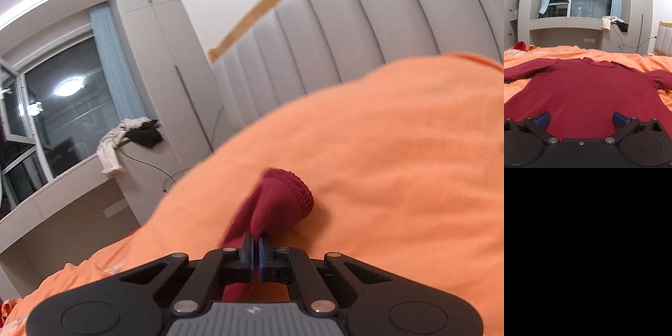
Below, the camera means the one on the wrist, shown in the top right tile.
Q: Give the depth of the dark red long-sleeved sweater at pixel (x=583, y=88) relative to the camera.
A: 22.4 centimeters
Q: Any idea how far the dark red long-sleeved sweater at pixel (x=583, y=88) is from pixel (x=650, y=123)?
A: 16.6 centimeters
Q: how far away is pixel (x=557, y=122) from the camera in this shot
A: 13.5 centimeters
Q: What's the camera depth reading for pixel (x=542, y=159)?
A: 3.9 centimeters
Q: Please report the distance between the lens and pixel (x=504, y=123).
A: 6.4 centimeters
